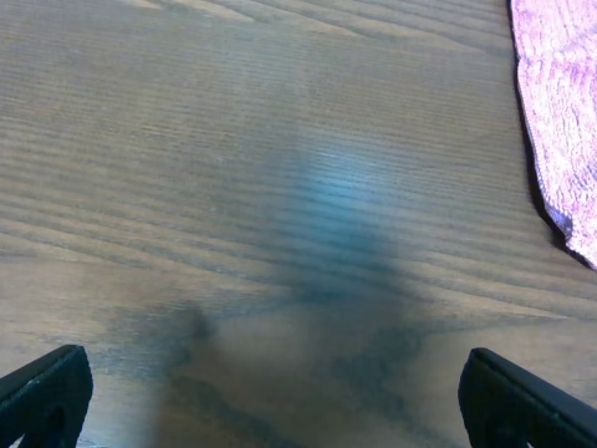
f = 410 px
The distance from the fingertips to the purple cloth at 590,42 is 13.4 in.
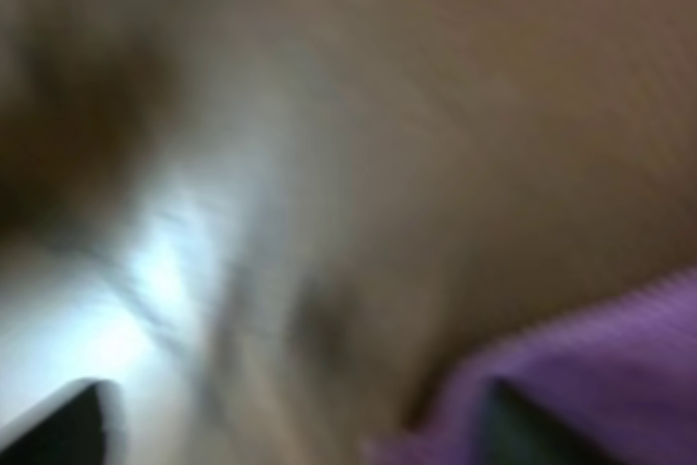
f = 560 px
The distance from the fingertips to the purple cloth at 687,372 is 3.4 in.
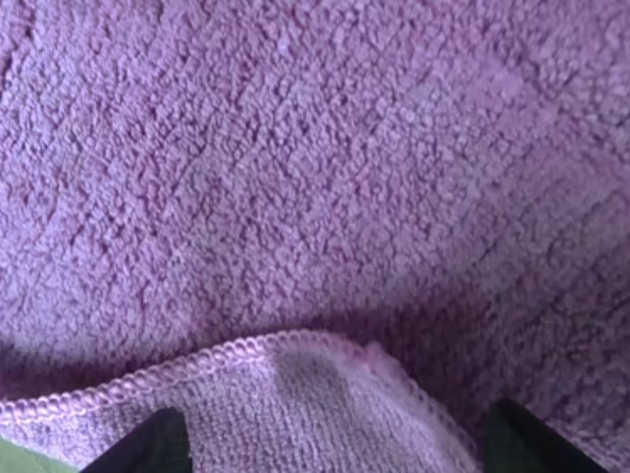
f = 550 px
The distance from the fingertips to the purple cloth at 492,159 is 2.4 in.
